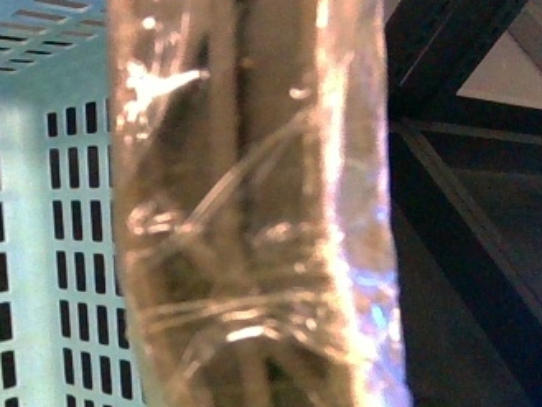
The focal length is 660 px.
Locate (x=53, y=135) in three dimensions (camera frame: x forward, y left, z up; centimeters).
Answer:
(32.4, 10.9, 3.4)

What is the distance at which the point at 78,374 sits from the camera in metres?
0.334

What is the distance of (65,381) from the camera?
339 millimetres

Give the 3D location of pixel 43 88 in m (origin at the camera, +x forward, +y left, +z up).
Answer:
(0.311, 0.109, 0.055)

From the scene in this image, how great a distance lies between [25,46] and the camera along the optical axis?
27.0 cm

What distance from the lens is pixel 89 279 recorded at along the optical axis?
0.319 meters

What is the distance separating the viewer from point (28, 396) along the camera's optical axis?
340mm

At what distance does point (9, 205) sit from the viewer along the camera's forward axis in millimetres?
333

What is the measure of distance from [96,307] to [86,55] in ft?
0.395

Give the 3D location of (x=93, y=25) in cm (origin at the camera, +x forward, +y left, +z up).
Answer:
(26.8, 7.2, 7.2)

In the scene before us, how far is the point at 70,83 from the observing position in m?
0.302

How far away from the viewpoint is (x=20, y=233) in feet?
1.098

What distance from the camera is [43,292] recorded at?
0.342 m
